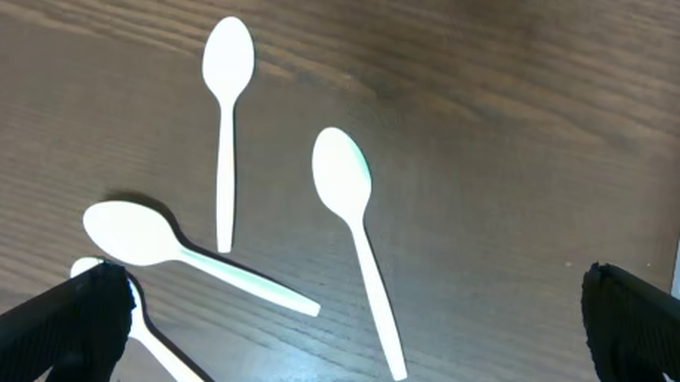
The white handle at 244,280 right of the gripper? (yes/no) no
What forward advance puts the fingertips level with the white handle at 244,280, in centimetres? 17.2
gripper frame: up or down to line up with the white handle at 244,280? down
